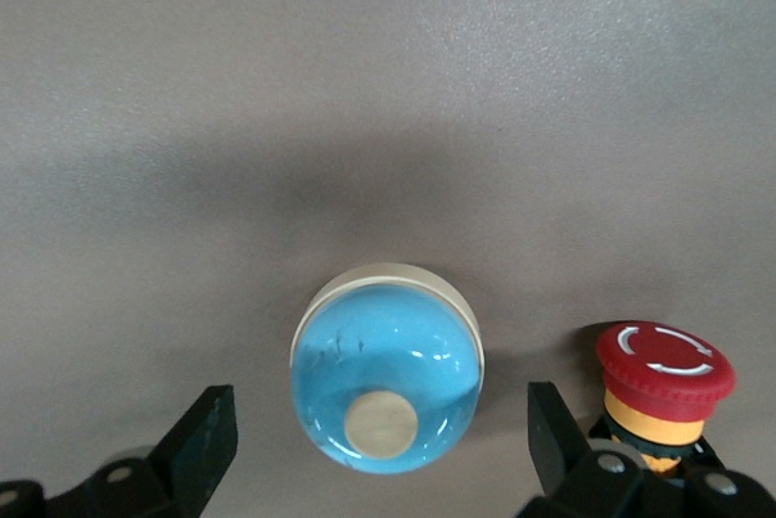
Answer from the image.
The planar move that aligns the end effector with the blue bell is 0.004 m right and 0.020 m up.
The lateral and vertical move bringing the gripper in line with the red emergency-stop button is 0.081 m right and 0.014 m up.
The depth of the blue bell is 0.138 m.
